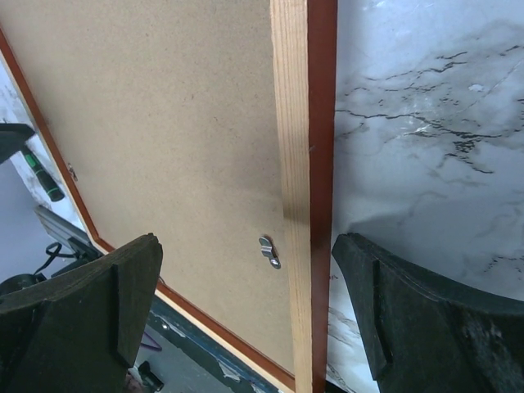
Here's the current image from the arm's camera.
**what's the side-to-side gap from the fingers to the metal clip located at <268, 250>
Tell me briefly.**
Something like 0.008 meters right.

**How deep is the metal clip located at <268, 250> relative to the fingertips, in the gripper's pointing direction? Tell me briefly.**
0.015 meters in the pointing direction.

